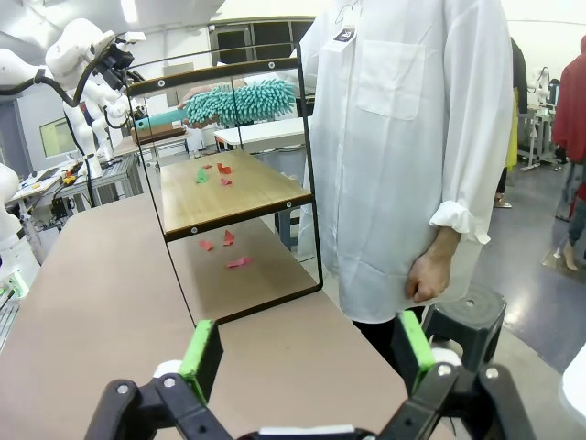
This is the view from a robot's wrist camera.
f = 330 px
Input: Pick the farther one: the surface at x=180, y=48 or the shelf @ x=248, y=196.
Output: The surface at x=180, y=48.
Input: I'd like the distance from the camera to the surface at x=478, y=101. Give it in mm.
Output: 397 millimeters.
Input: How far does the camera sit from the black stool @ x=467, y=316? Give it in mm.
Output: 939 millimeters.
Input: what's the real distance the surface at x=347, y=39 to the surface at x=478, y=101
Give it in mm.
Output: 265 millimeters.
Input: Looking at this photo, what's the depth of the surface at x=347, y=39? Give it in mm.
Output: 526 millimeters.
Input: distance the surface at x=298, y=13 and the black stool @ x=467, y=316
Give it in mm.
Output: 6297 millimeters.
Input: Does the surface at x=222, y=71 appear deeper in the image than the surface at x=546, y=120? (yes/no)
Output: No.
